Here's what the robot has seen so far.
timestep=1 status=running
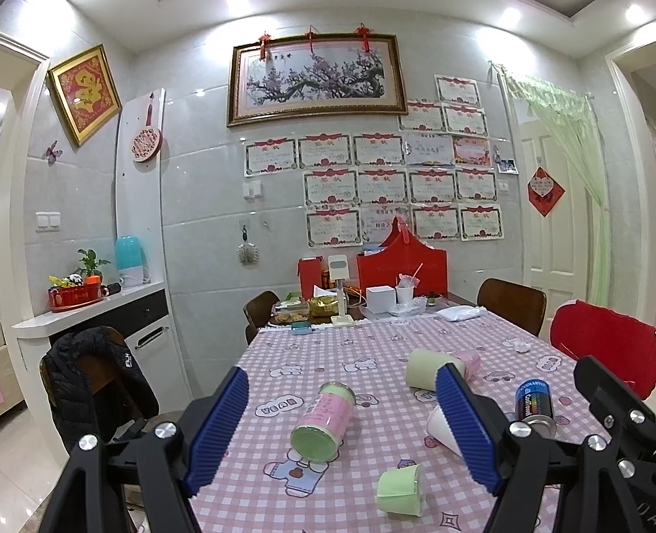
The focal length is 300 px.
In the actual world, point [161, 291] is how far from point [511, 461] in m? 1.73 m
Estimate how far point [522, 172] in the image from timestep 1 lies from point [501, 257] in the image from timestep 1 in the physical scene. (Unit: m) 0.56 m
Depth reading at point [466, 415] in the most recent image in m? 0.08 m
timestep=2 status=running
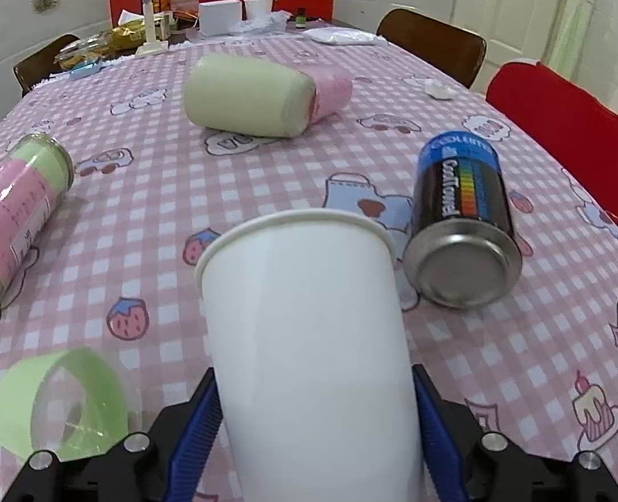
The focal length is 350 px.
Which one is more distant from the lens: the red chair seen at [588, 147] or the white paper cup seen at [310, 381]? the red chair
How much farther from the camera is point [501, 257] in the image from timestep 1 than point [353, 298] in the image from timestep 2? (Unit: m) 1.42 m
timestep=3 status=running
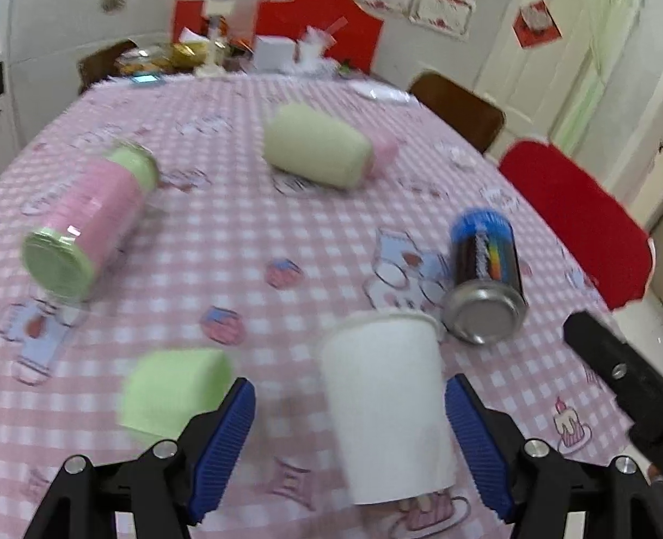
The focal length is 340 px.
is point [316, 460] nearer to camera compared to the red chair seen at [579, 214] yes
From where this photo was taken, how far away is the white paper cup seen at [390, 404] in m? 0.14 m
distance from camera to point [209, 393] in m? 0.13 m
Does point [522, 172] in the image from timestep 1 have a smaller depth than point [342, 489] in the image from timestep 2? no
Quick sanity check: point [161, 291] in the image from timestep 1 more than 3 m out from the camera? no
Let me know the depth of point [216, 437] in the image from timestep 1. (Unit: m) 0.08 m
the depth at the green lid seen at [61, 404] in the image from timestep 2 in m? 0.12 m
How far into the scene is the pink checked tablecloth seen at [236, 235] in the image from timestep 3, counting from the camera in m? 0.28 m
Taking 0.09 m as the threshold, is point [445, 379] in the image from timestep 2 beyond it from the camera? yes
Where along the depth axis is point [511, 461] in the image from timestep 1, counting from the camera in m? 0.06 m
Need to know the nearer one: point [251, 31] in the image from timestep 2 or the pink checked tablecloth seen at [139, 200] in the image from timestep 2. the pink checked tablecloth seen at [139, 200] in the image from timestep 2
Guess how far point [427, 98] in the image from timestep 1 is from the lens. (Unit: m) 1.43 m
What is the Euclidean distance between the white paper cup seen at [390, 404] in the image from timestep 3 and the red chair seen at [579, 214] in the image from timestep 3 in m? 0.67 m
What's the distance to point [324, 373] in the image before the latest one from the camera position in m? 0.08 m
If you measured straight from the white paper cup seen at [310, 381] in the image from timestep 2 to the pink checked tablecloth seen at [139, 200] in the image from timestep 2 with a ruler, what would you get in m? 0.23 m
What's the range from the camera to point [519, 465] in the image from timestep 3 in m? 0.06 m
